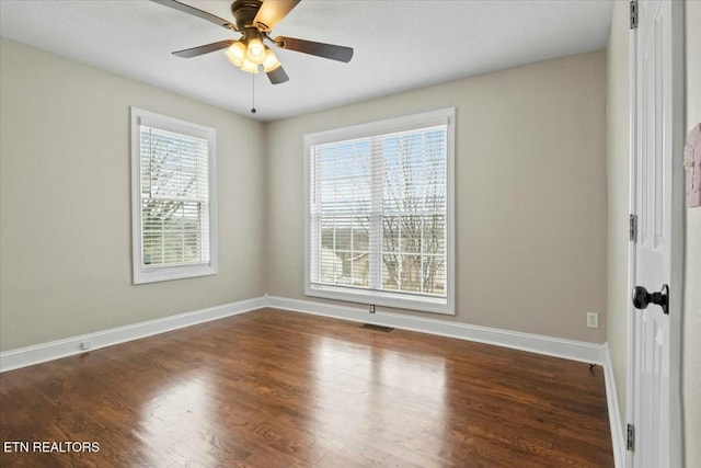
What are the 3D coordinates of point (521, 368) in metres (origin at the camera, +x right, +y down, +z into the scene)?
(1.41, 1.11, 2.98)

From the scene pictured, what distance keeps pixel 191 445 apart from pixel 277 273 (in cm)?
342

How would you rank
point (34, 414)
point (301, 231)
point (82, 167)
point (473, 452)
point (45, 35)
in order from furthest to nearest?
point (301, 231), point (82, 167), point (45, 35), point (34, 414), point (473, 452)

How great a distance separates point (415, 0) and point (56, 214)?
348 cm

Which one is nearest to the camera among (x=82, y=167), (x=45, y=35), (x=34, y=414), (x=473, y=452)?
(x=473, y=452)

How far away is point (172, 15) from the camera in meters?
2.62

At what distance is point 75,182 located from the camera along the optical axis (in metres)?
3.39

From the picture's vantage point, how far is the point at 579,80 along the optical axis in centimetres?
317

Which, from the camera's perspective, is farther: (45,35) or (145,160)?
(145,160)

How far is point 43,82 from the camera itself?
3.18 meters

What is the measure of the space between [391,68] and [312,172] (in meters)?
1.86

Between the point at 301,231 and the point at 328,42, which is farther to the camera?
the point at 301,231

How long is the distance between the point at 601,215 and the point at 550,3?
5.67ft

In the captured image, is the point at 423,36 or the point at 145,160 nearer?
the point at 423,36

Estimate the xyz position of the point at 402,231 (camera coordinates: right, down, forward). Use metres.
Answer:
(0.61, -0.03, 4.23)

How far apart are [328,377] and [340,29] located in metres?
2.71

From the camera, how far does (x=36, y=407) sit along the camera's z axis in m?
2.37

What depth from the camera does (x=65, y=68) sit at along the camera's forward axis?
10.8ft

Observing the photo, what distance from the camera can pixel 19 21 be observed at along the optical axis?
2717 mm

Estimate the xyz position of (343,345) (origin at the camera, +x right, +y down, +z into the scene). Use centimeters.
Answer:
(-7, 110, 358)

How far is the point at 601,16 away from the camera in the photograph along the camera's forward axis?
8.65 ft

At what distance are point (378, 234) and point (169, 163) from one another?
2560 millimetres

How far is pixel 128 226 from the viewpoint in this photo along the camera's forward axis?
12.5 ft
